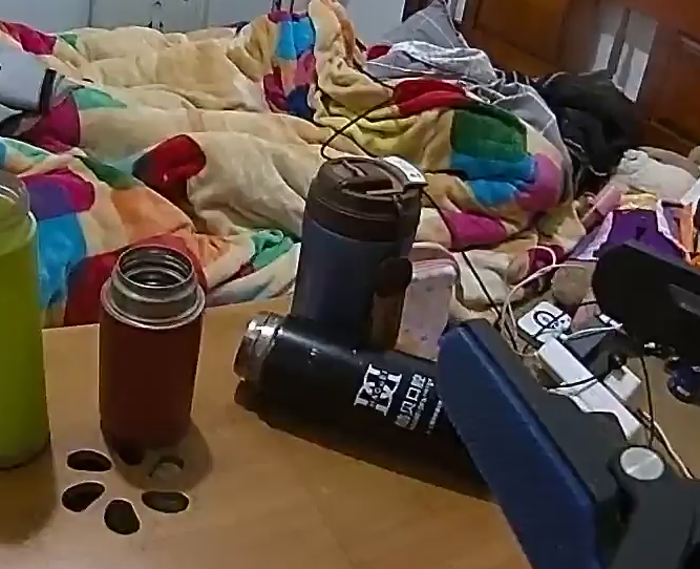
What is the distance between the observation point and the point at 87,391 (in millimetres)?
421

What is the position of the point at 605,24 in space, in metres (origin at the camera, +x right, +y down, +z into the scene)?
(0.630, -0.552, 1.349)

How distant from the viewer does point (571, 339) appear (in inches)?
33.11

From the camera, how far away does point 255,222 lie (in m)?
0.81

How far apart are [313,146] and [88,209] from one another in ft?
1.33

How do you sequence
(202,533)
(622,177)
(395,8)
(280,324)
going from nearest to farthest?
(202,533)
(280,324)
(622,177)
(395,8)

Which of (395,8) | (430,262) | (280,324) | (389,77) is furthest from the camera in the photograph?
(395,8)

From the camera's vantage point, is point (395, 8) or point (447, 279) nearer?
point (447, 279)

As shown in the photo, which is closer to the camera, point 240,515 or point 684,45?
point 240,515

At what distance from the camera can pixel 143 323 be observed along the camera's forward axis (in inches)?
13.20

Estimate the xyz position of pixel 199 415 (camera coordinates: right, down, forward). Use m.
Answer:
(-0.099, 0.092, 0.433)

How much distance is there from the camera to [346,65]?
1.06 m

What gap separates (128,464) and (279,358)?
0.12 m

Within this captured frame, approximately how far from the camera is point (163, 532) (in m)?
0.35

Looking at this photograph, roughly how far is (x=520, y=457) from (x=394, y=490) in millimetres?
335

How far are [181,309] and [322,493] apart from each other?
0.510ft

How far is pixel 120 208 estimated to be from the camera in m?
0.68

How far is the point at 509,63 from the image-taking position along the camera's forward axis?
1.57m

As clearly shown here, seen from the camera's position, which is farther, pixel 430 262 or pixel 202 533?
pixel 430 262

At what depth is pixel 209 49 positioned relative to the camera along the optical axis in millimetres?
1156

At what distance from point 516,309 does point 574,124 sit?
397 millimetres

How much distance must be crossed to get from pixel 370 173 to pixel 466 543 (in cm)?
25.8

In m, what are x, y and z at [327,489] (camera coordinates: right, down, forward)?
(-0.008, 0.133, 0.406)
